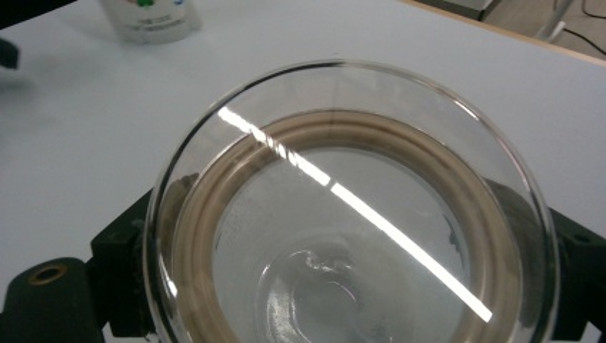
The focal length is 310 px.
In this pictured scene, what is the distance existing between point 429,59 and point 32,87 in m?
0.39

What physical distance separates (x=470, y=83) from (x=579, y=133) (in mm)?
87

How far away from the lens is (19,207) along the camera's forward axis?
221mm

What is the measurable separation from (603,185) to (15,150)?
0.44m

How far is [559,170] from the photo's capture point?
0.21 meters

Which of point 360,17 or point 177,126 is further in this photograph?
point 360,17

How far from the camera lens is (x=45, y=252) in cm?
19.9

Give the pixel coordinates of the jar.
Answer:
(343, 215)

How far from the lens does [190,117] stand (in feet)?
0.87

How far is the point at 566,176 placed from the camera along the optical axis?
209mm

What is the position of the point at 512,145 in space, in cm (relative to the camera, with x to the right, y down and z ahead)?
(15.4, -1.9, 22.6)

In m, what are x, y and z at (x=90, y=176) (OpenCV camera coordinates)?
(-0.160, 0.004, 0.234)

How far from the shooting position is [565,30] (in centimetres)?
139.5

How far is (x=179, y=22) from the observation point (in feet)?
1.07

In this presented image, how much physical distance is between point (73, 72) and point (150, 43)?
8.1cm

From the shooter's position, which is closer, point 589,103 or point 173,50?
point 589,103

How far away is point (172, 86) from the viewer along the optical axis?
293 millimetres
